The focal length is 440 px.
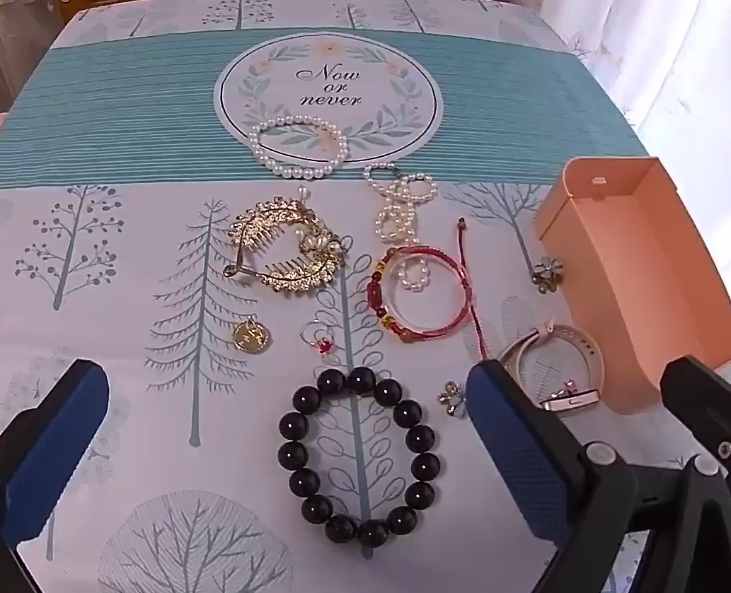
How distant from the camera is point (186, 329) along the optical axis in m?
0.238

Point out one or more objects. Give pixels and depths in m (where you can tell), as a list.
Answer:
- pearl bow (395,205): 0.299 m
- pearl bracelet (300,145)
- tree-print tablecloth (88,240): 0.252 m
- red cord bracelet (417,293)
- black bead bracelet (360,456)
- gold pendant (252,336): 0.238 m

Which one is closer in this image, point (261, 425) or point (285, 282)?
point (261, 425)

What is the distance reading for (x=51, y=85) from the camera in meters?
0.324

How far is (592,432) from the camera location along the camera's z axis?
239mm

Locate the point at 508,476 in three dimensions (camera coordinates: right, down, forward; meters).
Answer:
(0.036, 0.044, 0.095)

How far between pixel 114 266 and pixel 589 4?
2.671 ft

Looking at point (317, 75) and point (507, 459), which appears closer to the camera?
point (507, 459)

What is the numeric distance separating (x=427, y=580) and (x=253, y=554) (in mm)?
90

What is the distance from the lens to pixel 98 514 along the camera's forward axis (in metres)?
0.180

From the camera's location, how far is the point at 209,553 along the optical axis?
184mm

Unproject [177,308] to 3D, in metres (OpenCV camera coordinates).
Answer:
(-0.111, 0.009, 0.242)

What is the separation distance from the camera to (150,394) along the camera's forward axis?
21.6 cm

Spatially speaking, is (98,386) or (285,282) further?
(285,282)

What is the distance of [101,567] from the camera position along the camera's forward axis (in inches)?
6.55

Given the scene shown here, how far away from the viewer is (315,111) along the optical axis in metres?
0.336

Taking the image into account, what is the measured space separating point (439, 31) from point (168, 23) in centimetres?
32.1

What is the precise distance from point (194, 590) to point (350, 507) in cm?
9.2
